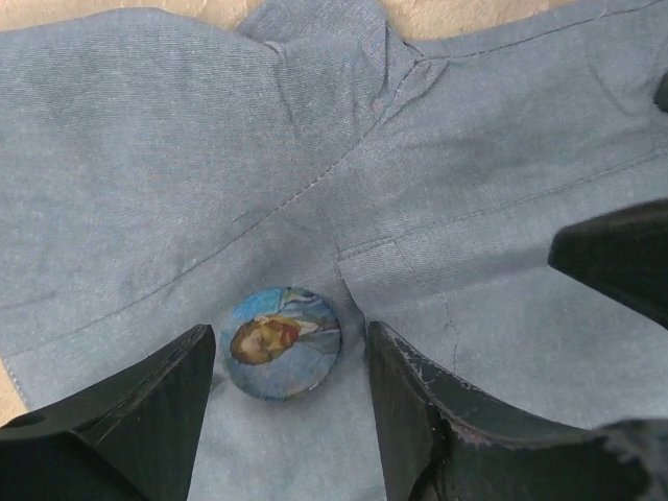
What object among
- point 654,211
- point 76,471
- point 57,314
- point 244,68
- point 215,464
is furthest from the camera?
point 215,464

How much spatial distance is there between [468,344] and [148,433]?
0.406ft

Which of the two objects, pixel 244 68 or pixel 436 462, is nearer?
pixel 436 462

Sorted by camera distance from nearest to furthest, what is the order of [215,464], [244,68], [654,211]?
[654,211] → [244,68] → [215,464]

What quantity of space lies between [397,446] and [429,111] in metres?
0.111

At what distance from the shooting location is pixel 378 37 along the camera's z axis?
15.0cm

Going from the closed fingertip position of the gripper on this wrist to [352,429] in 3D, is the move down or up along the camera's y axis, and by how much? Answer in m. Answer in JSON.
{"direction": "down", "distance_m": 0.045}

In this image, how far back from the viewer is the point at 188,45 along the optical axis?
0.423ft

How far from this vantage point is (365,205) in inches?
6.35

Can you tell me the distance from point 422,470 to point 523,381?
0.113 meters

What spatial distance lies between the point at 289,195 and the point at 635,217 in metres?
0.099

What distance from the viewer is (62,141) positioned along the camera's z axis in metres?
0.142

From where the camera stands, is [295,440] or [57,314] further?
[295,440]

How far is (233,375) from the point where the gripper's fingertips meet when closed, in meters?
0.029

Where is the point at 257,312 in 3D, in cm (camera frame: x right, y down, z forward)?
(-2.8, 2.2, 16.0)

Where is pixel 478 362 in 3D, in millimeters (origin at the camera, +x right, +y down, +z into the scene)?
(55, 43, 174)

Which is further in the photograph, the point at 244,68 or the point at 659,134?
the point at 659,134

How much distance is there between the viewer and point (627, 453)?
0.034 m

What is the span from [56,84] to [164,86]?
1.31 inches

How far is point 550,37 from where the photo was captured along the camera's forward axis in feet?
0.526

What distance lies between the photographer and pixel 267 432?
0.176 metres

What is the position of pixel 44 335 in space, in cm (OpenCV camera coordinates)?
(-10.5, 3.1, 15.6)

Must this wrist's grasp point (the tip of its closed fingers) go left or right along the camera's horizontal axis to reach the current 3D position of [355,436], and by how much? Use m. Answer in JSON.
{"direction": "right", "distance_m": 0.023}

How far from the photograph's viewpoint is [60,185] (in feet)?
0.499

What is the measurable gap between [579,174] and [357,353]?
105mm

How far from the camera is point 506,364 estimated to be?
174 millimetres

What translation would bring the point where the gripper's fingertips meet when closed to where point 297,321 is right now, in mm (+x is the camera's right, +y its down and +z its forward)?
(1, -1, 12)
